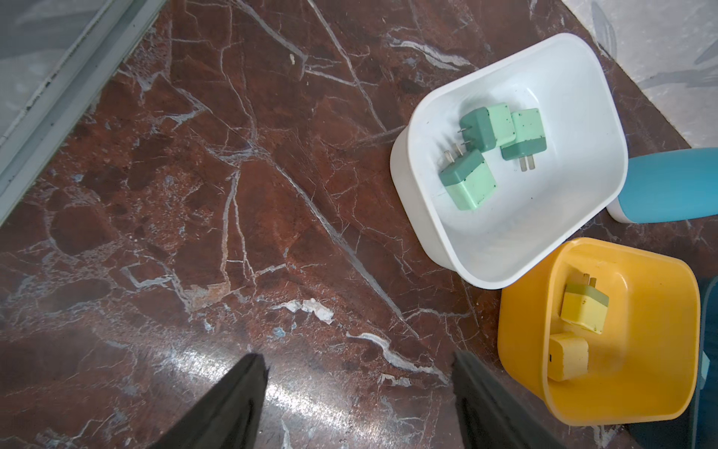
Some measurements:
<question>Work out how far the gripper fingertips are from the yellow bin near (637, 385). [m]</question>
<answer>0.431 m.</answer>
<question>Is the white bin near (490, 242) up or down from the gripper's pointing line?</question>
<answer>Down.</answer>
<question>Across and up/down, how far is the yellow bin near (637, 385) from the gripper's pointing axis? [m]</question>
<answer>Right 0.346 m, down 0.221 m.</answer>
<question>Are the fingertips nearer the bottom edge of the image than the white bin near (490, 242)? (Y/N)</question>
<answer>Y.</answer>
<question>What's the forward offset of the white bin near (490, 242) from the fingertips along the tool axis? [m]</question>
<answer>0.175 m.</answer>
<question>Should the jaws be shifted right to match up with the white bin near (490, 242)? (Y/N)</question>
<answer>Y.</answer>
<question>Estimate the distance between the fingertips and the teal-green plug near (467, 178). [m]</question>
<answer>0.206 m.</answer>
